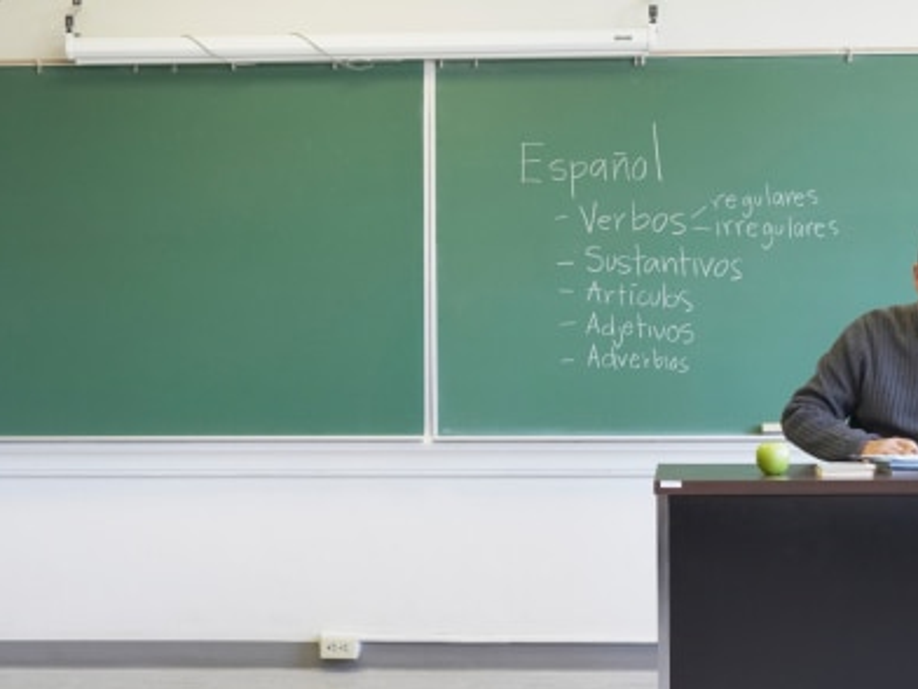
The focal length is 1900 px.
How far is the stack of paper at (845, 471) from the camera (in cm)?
436.1
